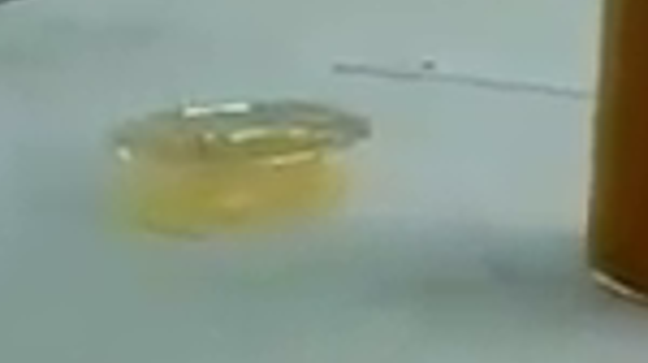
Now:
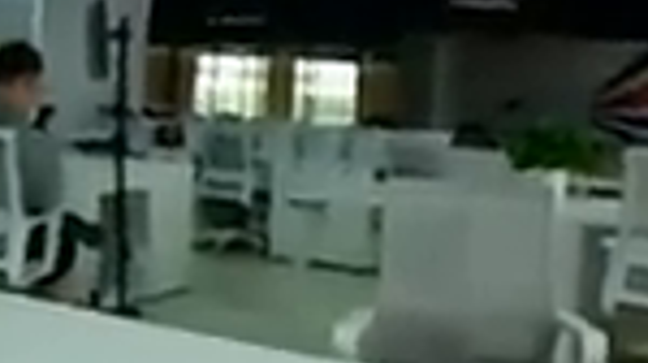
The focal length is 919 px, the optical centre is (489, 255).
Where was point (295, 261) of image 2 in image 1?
hidden
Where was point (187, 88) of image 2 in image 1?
out of view
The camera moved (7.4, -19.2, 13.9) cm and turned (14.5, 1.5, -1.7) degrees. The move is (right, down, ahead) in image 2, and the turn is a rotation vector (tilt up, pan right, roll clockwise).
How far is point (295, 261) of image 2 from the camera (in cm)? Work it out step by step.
Match in image 1: hidden, so can't triangulate
Estimated depth: about 485.7 cm
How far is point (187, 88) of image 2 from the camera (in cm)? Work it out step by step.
Match in image 1: out of view, so can't triangulate
Estimated depth: about 509.9 cm
